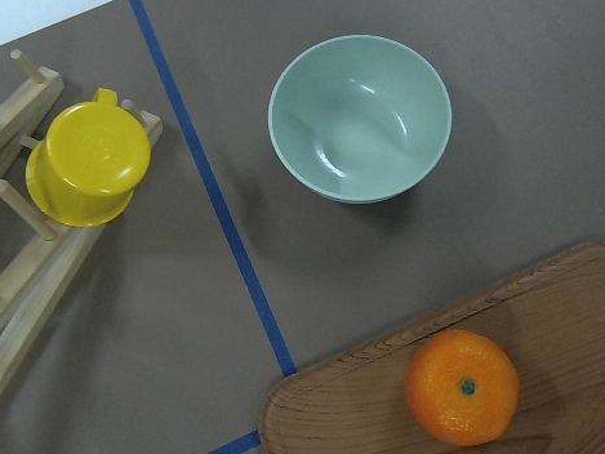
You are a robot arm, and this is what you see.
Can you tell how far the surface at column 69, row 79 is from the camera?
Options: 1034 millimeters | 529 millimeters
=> 529 millimeters
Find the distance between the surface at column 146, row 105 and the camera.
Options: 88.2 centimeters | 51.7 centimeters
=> 51.7 centimeters
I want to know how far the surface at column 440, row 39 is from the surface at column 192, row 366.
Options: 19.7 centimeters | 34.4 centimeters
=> 34.4 centimeters
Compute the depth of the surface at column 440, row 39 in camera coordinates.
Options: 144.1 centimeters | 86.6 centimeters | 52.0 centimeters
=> 52.0 centimeters
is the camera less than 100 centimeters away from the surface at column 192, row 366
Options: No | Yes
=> Yes
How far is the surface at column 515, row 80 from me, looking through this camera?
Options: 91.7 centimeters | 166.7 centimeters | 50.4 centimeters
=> 50.4 centimeters
